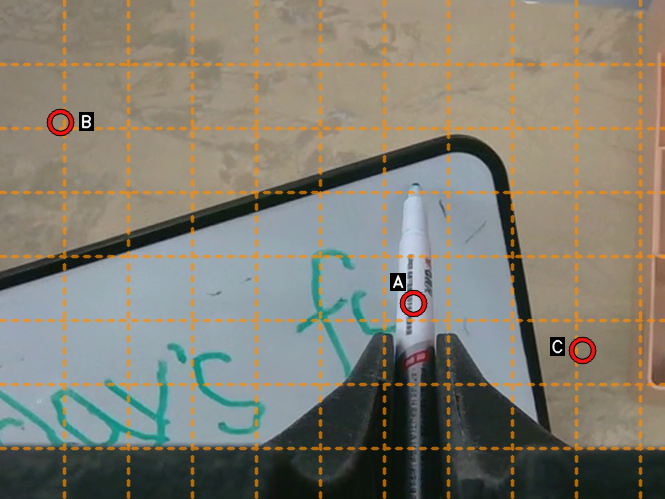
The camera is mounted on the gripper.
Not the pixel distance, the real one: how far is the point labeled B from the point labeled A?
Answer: 462 mm
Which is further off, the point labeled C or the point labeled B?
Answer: the point labeled B
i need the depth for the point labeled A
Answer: 151 mm
